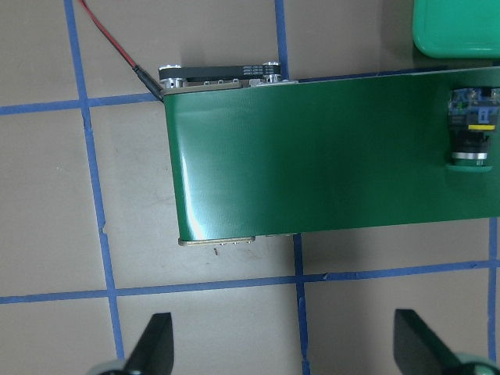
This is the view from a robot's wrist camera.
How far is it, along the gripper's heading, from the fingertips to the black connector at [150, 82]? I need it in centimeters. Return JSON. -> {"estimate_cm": 27.6}
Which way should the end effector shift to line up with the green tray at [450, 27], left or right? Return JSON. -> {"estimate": "right"}
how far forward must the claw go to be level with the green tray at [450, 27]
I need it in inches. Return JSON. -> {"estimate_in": 10.8}
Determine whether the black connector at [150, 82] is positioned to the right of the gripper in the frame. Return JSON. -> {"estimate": false}
